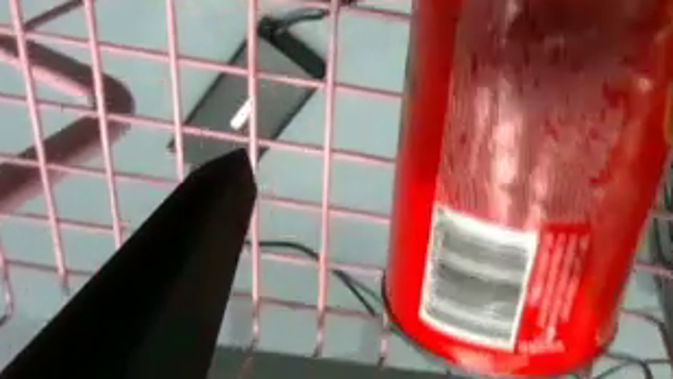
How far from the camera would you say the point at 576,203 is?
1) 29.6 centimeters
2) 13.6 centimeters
2)
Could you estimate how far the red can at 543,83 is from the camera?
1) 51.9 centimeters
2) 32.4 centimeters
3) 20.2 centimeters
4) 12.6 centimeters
4)
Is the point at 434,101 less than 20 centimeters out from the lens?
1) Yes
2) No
1)
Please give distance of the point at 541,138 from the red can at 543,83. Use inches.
0.4 inches
